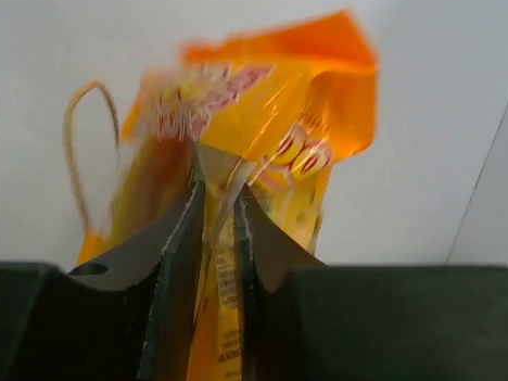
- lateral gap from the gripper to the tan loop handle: left by 12.0 cm
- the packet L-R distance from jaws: right by 1.4 cm
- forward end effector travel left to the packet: 1.6 cm
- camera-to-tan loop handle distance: 37.5 cm
